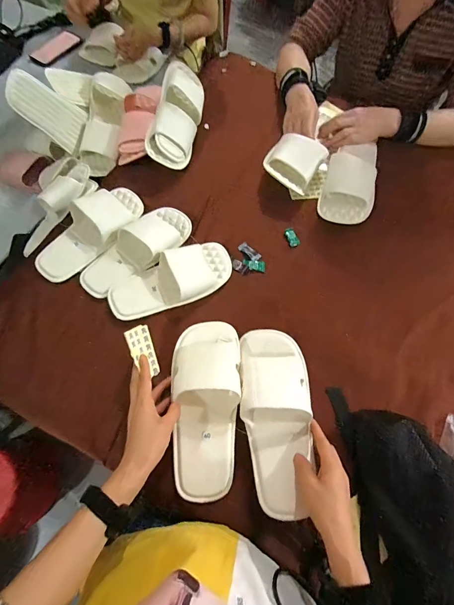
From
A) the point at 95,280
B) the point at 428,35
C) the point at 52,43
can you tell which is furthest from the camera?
the point at 52,43

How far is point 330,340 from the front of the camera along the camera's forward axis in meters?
0.571

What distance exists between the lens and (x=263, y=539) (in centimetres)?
46.8

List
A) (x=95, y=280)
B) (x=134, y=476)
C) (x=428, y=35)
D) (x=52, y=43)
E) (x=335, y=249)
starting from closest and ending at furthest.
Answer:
(x=134, y=476) → (x=95, y=280) → (x=335, y=249) → (x=428, y=35) → (x=52, y=43)

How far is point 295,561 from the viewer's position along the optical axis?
45.3 cm

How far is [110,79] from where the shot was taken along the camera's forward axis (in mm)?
780

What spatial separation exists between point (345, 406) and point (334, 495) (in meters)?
0.163

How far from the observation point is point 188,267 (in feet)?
1.927

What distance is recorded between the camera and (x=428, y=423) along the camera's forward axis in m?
0.540

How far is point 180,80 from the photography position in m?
0.670

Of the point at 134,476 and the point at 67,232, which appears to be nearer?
the point at 134,476

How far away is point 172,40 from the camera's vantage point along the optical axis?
94.7cm

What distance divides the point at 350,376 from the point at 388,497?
183 millimetres

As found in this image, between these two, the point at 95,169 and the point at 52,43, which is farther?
the point at 52,43

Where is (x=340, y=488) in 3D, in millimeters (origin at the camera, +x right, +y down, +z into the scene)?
(148, 241, 409)

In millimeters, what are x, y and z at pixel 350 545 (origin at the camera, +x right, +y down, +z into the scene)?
(141, 277, 359)

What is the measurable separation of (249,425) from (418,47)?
0.924m

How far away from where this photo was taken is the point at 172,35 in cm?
93.5

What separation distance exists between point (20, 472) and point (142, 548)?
80.5 cm

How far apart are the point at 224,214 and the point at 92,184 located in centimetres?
29.6

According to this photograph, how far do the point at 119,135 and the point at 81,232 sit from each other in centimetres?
27.3

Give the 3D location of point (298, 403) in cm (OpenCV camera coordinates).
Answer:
(11.1, 15.7, 49.3)

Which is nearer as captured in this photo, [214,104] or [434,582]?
[434,582]
